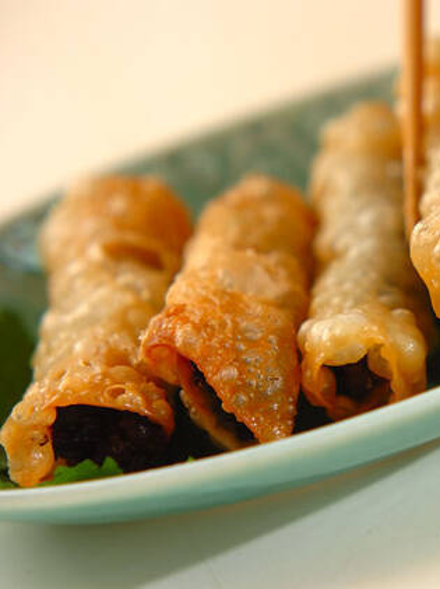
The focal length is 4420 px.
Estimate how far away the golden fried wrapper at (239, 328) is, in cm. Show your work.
Opposite edges: (256, 175), (227, 450)
True size ≈ 4.9 cm
Size in pixels = √((256 − 227)² + (450 − 175)²) = 277 px
Distance from the camera = focal length × true size ÷ size in pixels = 4420 × 4.9 ÷ 277 = 78.2 cm
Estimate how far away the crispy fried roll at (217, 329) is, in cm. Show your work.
Opposite edges: (256, 174), (227, 449)
True size ≈ 4.9 cm
Size in pixels = √((256 − 227)² + (449 − 174)²) = 277 px
Distance from the camera = focal length × true size ÷ size in pixels = 4420 × 4.9 ÷ 277 = 78.2 cm
